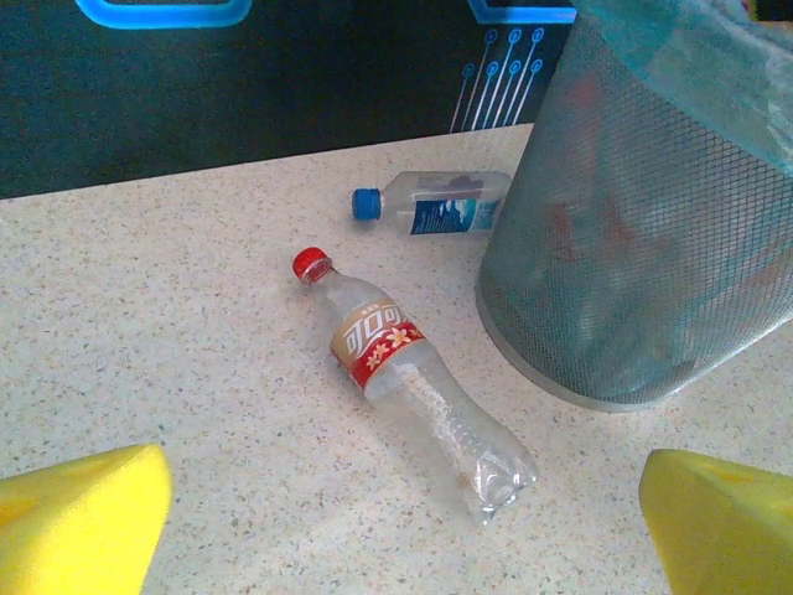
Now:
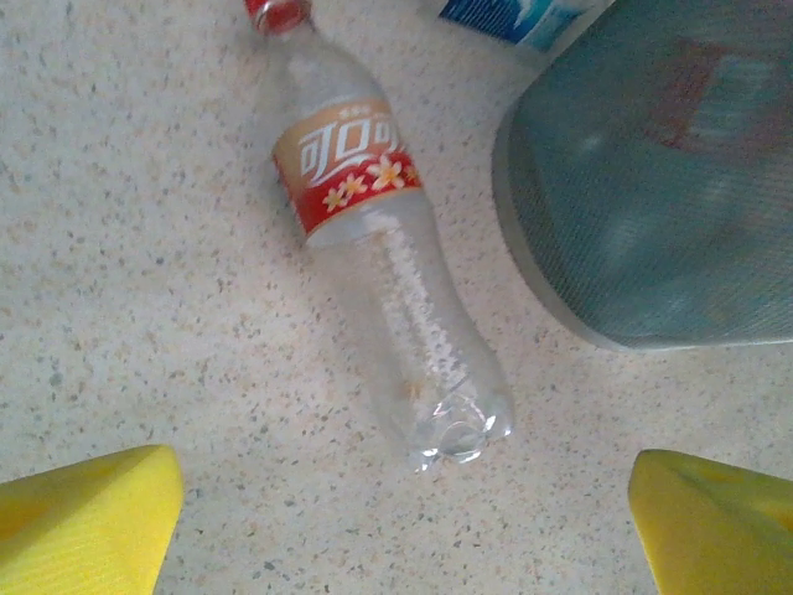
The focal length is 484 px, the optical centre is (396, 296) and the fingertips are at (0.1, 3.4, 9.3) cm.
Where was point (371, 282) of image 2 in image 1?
[414, 411]
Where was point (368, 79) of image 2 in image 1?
[374, 288]
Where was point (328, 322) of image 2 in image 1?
[394, 446]
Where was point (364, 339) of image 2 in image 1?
[422, 451]
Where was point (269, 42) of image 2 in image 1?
[312, 287]
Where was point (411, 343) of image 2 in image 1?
[455, 444]
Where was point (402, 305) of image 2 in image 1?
[439, 420]
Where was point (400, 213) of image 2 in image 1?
[416, 359]
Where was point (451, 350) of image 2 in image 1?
[483, 441]
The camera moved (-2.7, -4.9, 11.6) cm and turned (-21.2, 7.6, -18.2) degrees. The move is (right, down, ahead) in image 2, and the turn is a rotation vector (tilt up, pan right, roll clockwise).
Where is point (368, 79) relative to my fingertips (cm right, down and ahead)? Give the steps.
In image 1: (374, 288)
Lens distortion: small
Corrected for the turn = (374, 288) rotated by (21.2, -7.6, 18.2) degrees = (339, 82)
Parallax in x = 339 - 368 = -29 px
Pixels from centre = 339 - 396 = -57 px
Depth = (focal length · move right - pixels from centre · move ahead) / parallax = (484 · (-2.7) - (-57) · 11.6) / (-29) = (-1306.8 - (-661.2)) / (-29) = -645.6 / (-29) = 22.3 cm
Right of the camera = (x - centre x) · depth / focal length = (368 - 396) · 22.3 / 484 = -1.3 cm
Down from the camera = (y - centre y) · depth / focal length = (79 - 296) · 22.3 / 484 = -10.0 cm
From the fingertips = (right, down, depth) - fingertips = (-1.3, -10.0, 22.3) - (0.1, 3.4, 9.3) = (-1.4, -13.4, 13.0) cm
Would closing now pinch that exact spot? no
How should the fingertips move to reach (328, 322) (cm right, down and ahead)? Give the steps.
In image 1: (394, 446)
Lens distortion: small
Corrected for the turn = (394, 446) rotated by (21.2, -7.6, 18.2) degrees = (313, 248)
Parallax in y = 248 - 322 = -74 px
Pixels from centre = 248 - 296 = -48 px
Depth = (focal length · move down - pixels from centre · move ahead) / parallax = (484 · (-4.9) - (-48) · 11.6) / (-74) = (-2371.6 - (-556.8)) / (-74) = -1814.8 / (-74) = 24.5 cm
Right of the camera = (x - centre x) · depth / focal length = (328 - 396) · 24.5 / 484 = -3.4 cm
Down from the camera = (y - centre y) · depth / focal length = (322 - 296) · 24.5 / 484 = 1.3 cm
From the fingertips = (right, down, depth) - fingertips = (-3.4, 1.3, 24.5) - (0.1, 3.4, 9.3) = (-3.5, -2.1, 15.2) cm
Would closing now pinch that exact spot? no
